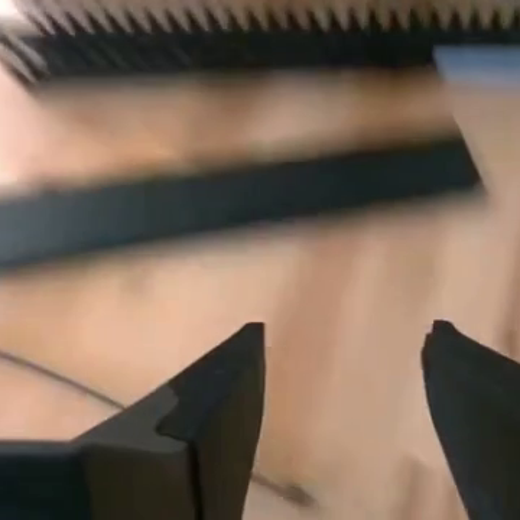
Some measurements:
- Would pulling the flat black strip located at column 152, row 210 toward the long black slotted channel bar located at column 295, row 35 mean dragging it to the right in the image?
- Yes.
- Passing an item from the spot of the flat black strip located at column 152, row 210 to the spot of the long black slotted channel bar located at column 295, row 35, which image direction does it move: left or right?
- Right.
